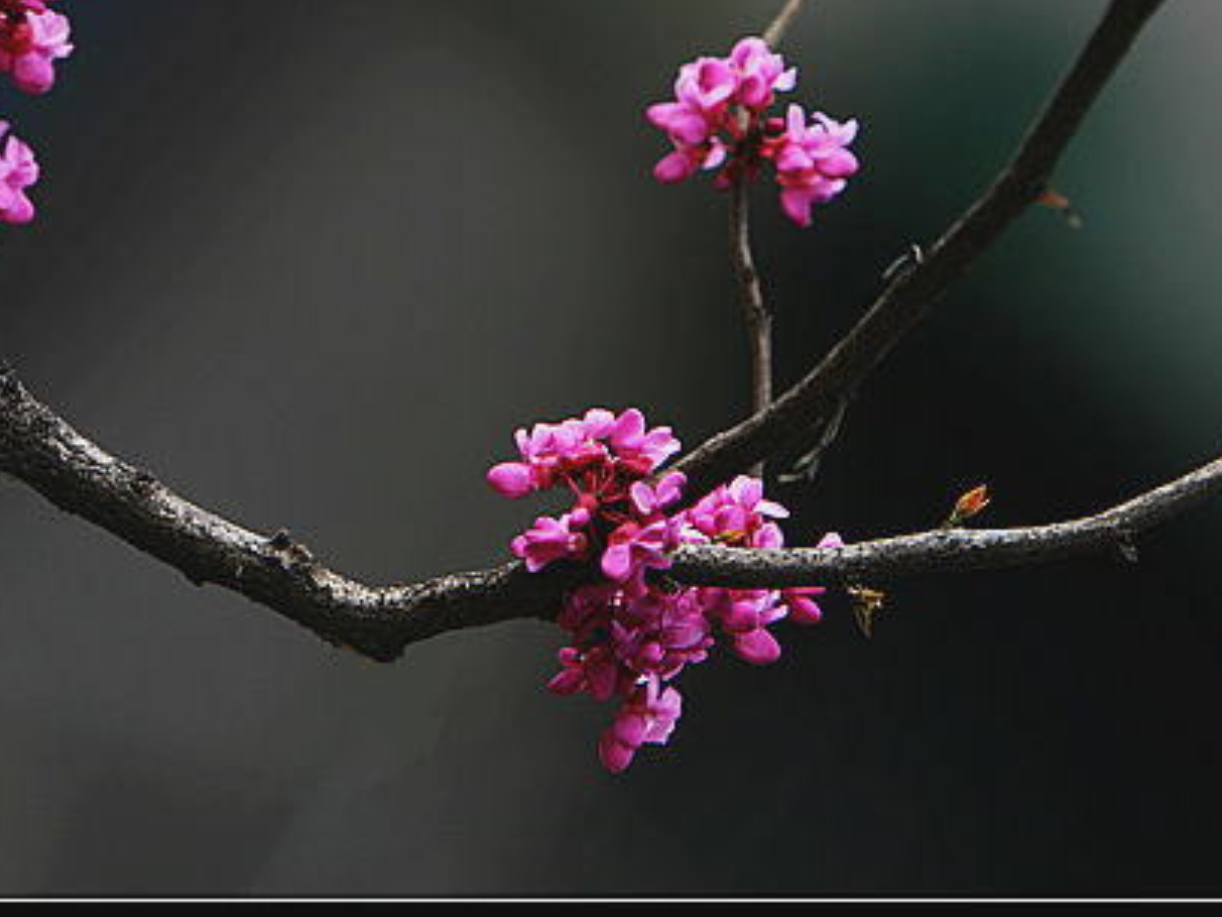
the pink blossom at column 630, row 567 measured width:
5.7 cm
